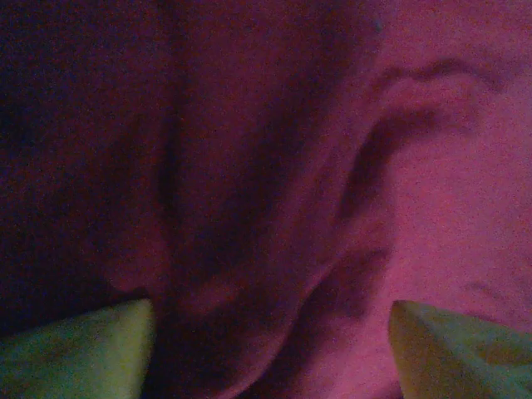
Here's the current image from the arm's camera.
Query: Along the approach direction, how far is the red cloth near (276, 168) past the fingertips, in m?
Result: It's 0.019 m.
Query: Work out whether, in its camera frame, the gripper shifts up or down to point straight at the red cloth.
Result: That's a move up.
